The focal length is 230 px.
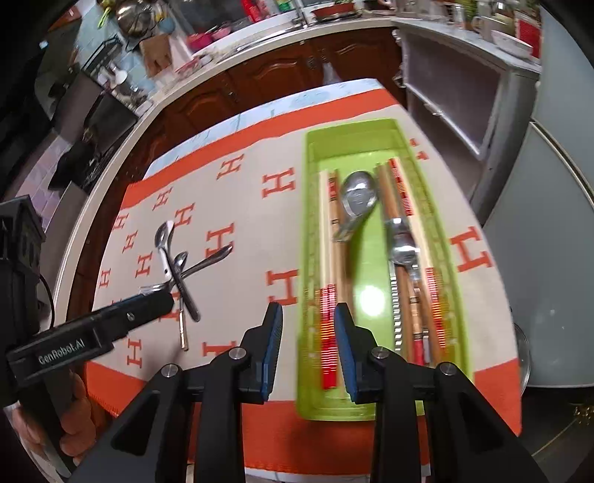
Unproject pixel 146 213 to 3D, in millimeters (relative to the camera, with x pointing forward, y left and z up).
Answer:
(388, 341, 85)

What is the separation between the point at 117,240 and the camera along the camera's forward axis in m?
0.393

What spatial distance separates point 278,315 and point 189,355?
0.182 metres

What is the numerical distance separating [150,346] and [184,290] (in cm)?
10.1

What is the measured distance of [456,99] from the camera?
459mm

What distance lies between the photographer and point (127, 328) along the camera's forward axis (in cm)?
11.6

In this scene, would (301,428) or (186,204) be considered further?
(186,204)

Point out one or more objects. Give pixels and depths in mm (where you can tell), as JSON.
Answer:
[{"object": "grey cabinet", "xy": [463, 104], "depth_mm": 436}, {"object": "green tray", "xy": [371, 148], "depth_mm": 266}, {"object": "spoon", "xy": [358, 198], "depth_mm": 220}, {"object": "grey appliance", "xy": [549, 260]}]

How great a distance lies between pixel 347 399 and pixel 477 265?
161 millimetres

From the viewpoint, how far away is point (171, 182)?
1.320ft

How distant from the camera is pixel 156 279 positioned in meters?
0.286

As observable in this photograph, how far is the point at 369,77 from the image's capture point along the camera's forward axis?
2.477 ft

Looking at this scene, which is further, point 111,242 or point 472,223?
point 111,242

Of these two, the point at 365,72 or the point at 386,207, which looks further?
the point at 365,72

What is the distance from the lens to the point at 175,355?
0.726 ft

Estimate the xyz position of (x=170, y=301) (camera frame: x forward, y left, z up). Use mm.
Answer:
(150, 106, -36)

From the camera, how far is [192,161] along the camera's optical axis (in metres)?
0.412

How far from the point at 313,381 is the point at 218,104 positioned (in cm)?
107.5
